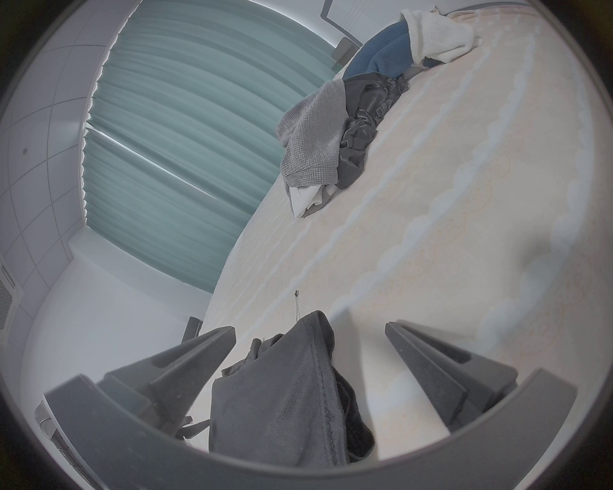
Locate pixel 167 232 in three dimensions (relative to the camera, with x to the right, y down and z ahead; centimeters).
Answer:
(-169.3, -16.3, 166.3)

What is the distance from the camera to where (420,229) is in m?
0.10

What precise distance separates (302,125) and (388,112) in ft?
0.53

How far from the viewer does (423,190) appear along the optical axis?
11.2 centimetres

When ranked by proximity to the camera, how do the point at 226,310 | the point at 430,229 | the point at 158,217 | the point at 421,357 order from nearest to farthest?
1. the point at 421,357
2. the point at 430,229
3. the point at 226,310
4. the point at 158,217

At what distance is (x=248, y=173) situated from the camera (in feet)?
4.55

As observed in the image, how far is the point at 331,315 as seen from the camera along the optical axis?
13.8cm

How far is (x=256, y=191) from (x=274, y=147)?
17.22 inches

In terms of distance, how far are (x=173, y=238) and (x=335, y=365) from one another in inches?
91.83

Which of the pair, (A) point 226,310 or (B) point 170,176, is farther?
(B) point 170,176

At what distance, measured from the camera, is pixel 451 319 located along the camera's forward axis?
6.4cm

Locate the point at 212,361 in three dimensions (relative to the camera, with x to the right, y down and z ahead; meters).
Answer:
(-0.045, 0.056, 0.064)

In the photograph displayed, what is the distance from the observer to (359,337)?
106mm

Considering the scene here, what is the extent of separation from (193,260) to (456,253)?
248.0 centimetres

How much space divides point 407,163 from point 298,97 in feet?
4.67

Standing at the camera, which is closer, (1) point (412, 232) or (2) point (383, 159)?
(1) point (412, 232)

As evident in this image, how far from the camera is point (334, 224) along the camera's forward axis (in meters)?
0.20

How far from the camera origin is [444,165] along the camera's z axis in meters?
0.10

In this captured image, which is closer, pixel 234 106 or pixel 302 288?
pixel 302 288

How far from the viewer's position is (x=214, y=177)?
53.80 inches

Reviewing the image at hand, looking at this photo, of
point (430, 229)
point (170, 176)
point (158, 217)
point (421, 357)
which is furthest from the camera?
point (158, 217)

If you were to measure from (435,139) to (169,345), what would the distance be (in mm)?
2988

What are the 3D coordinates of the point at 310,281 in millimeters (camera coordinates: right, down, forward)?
(5, 41, 190)
